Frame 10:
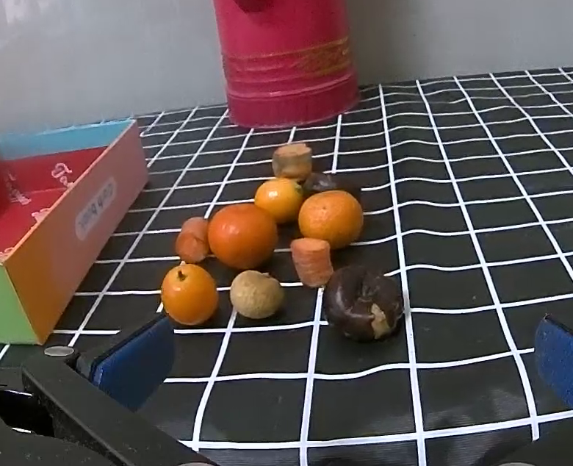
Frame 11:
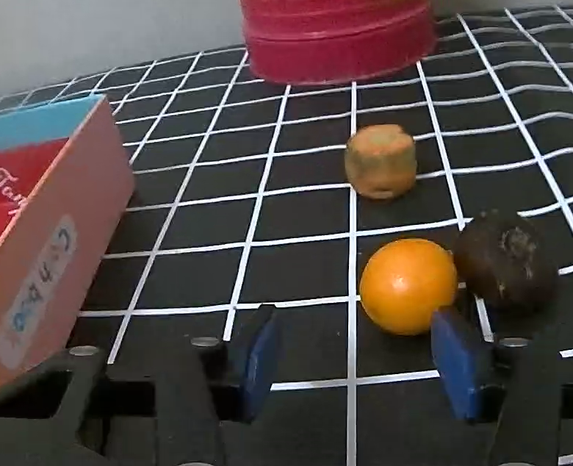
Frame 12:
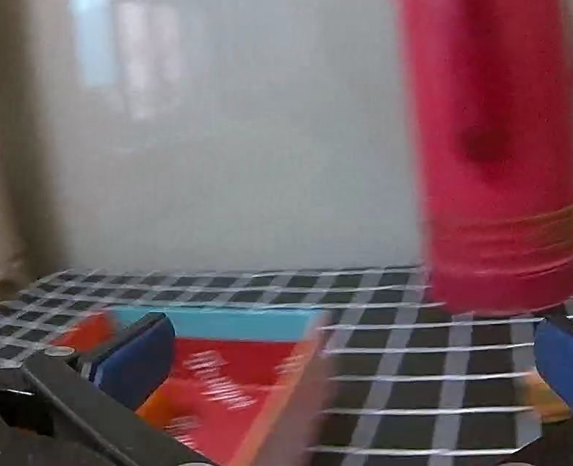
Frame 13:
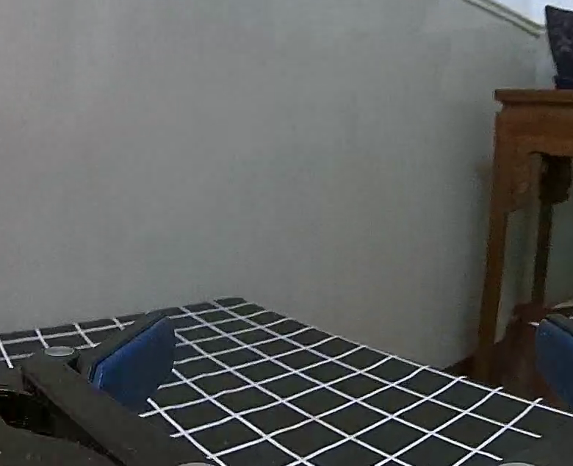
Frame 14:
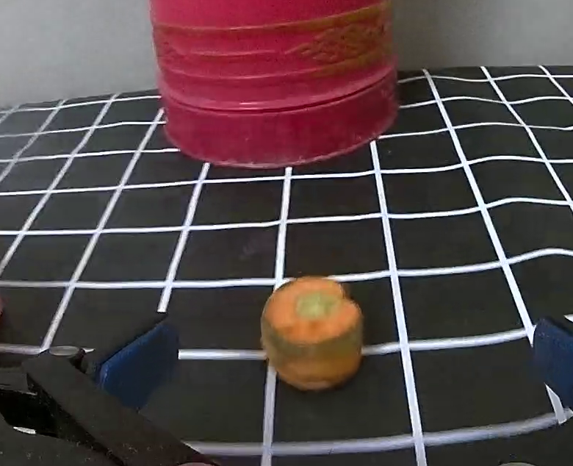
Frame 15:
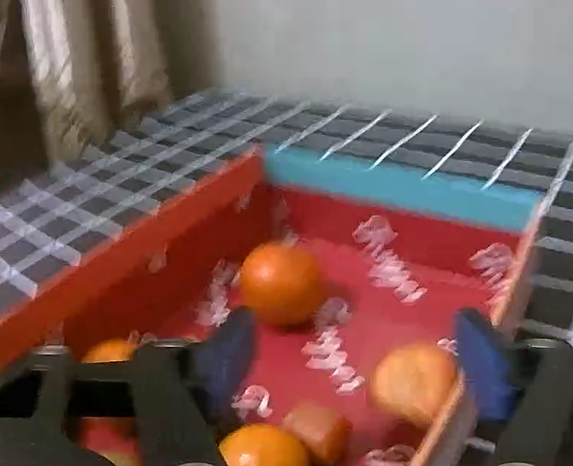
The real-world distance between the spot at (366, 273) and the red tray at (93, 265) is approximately 14.2 centimeters.
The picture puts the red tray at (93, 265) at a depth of 23.9 centimeters.
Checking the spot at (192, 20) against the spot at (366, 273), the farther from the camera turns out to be the spot at (192, 20).
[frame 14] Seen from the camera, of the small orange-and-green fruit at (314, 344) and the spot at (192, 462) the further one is the small orange-and-green fruit at (314, 344).
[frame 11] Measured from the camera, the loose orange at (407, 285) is 16.7 centimeters away.
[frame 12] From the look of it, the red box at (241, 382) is 36.4 centimeters from the camera.
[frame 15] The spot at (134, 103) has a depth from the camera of 66.1 centimeters.
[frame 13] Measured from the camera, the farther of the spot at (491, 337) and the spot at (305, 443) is the spot at (491, 337).
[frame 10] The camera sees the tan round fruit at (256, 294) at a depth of 27.6 centimeters.
